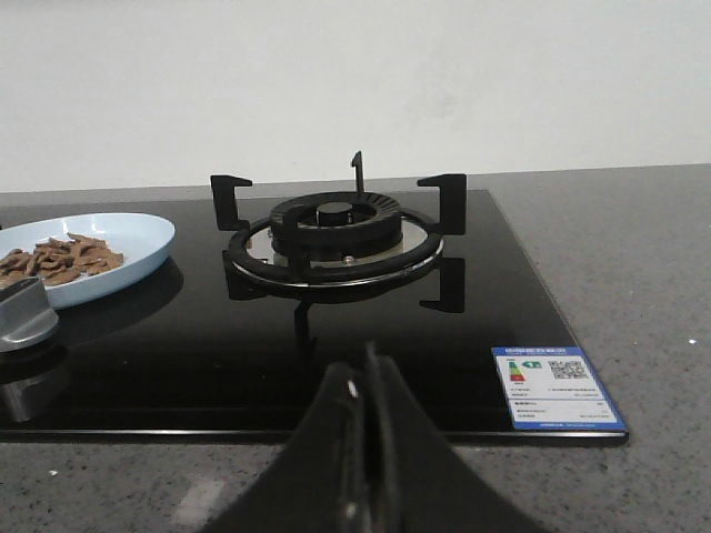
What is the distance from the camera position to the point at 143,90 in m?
0.70

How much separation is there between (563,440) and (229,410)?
0.15 metres

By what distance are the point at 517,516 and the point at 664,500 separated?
0.599ft

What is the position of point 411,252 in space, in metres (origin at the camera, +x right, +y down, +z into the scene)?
(0.045, -0.001, 0.408)

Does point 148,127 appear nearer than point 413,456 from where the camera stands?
No

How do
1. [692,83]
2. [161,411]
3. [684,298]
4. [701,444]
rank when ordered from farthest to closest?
[692,83], [684,298], [161,411], [701,444]

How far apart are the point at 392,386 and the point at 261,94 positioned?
64.9 centimetres

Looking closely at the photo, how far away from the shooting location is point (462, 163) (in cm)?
71.0

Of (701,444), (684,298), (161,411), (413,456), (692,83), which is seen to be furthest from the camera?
(692,83)

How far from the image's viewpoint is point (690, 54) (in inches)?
25.32

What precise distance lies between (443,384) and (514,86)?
19.97 inches

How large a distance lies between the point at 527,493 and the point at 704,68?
2.093 ft

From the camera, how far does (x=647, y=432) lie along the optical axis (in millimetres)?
239

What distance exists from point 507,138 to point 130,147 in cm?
49.3

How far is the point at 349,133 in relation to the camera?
2.316ft

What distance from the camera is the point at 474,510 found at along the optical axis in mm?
64

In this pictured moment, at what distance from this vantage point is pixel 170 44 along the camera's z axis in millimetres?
681

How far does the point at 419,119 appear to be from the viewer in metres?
0.69

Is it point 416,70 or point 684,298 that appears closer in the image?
point 684,298

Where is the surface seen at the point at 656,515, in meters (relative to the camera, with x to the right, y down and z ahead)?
(0.109, 0.094, 0.198)

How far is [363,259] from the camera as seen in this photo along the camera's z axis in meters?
0.41

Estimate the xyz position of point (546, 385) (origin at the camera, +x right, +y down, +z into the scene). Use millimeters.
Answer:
(92, 63, 261)

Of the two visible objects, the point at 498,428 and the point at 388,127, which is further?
the point at 388,127
